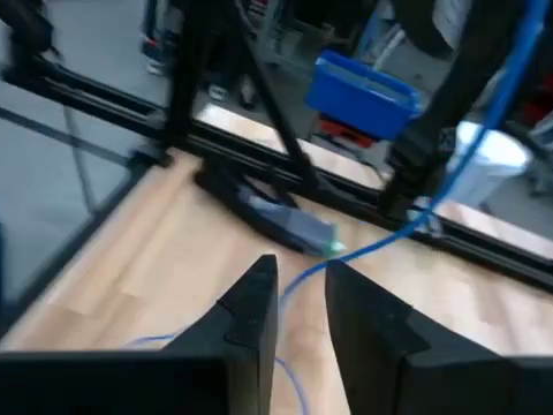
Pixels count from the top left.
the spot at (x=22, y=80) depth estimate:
543 mm
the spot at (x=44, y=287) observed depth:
337 mm
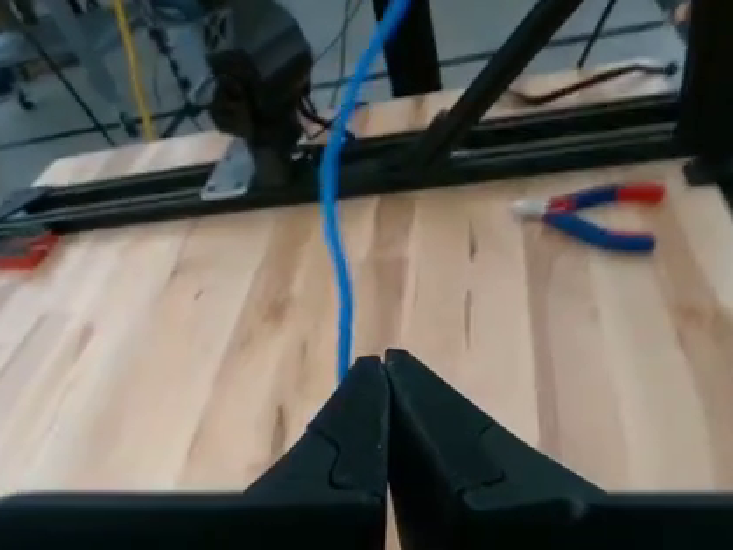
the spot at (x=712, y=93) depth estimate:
421 mm
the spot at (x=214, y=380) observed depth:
402 mm
